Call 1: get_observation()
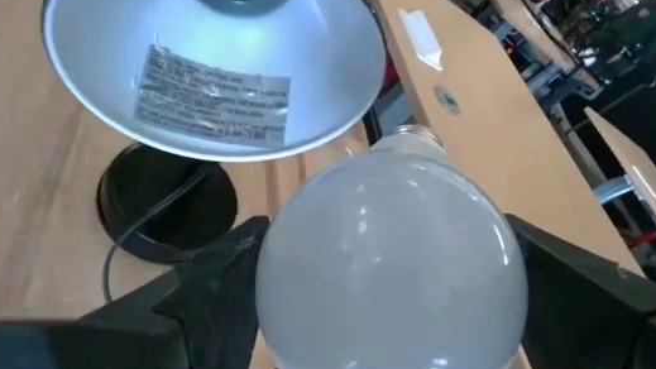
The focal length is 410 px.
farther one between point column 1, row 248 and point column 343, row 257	point column 1, row 248
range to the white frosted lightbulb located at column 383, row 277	3 in
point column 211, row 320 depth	3 in
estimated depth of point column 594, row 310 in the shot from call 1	3 in
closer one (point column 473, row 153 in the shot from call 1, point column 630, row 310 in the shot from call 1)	point column 630, row 310 in the shot from call 1
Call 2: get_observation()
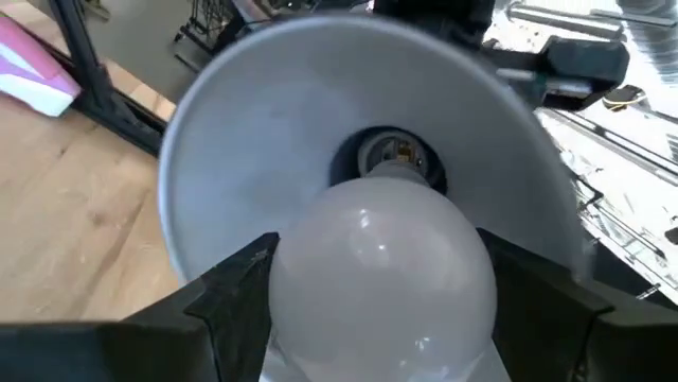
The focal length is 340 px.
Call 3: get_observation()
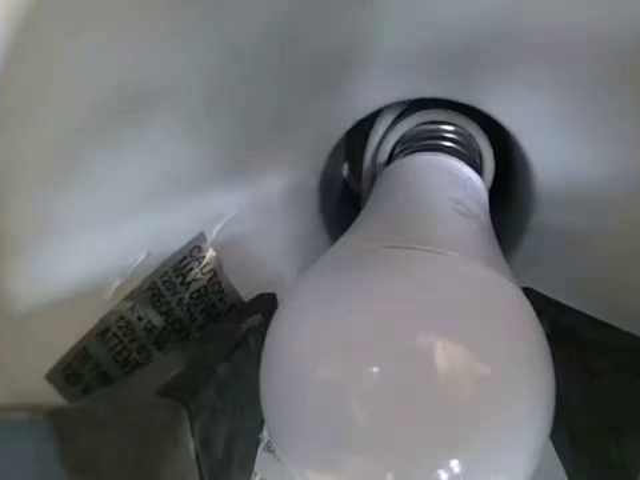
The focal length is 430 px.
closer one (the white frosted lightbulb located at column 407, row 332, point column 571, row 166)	the white frosted lightbulb located at column 407, row 332
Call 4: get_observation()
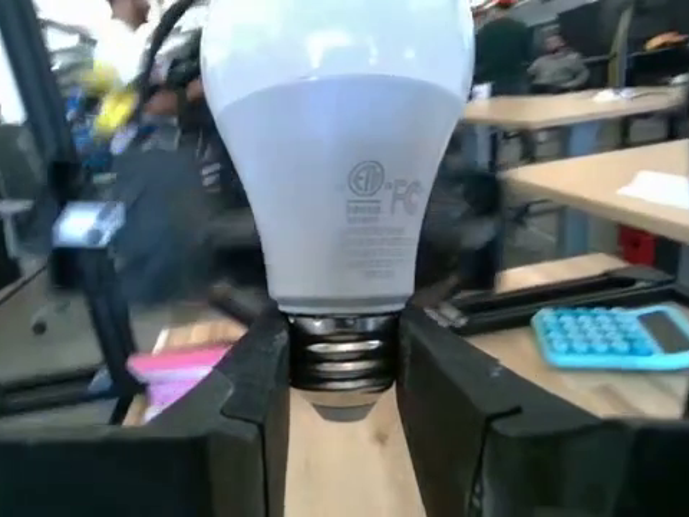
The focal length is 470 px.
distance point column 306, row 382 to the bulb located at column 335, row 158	2 in
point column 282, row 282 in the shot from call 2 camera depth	3 in
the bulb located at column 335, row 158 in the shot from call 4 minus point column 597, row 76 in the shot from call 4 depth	-137 in
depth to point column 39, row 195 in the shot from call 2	12 in
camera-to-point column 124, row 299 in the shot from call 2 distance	12 in
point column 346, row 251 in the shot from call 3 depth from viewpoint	3 in
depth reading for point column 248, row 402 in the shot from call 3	3 in
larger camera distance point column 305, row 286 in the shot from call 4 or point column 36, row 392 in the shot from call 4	point column 36, row 392 in the shot from call 4
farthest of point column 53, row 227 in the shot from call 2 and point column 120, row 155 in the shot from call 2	point column 120, row 155 in the shot from call 2
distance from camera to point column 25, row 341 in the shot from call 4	89 in
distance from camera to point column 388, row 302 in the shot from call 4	4 in
